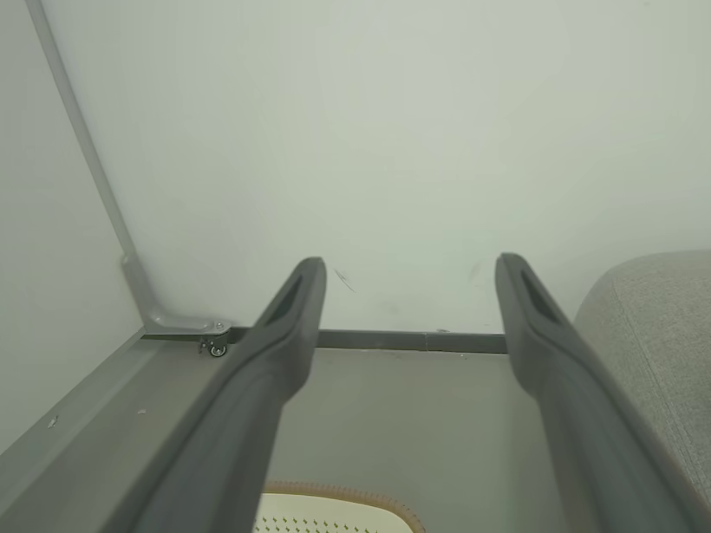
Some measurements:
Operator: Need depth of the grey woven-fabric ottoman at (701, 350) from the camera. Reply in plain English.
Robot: The distance from the camera to the grey woven-fabric ottoman at (701, 350) comes out to 34.3 cm.
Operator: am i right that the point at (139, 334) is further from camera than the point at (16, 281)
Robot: Yes.
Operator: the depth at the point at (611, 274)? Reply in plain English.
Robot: From the viewpoint of this photo, the point at (611, 274) is 50.7 cm away.
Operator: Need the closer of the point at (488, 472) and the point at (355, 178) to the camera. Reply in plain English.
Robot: Of the two, the point at (488, 472) and the point at (355, 178), the one nearest the camera is the point at (488, 472).
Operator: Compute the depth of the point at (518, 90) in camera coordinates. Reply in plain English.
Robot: The estimated depth of the point at (518, 90) from the camera is 68.8 cm.
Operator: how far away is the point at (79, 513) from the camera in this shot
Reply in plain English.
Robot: The camera depth at the point at (79, 513) is 75.4 cm.
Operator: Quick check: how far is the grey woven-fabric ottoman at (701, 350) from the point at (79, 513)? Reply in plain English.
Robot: As the crow flies, the grey woven-fabric ottoman at (701, 350) to the point at (79, 513) is 95.5 cm.
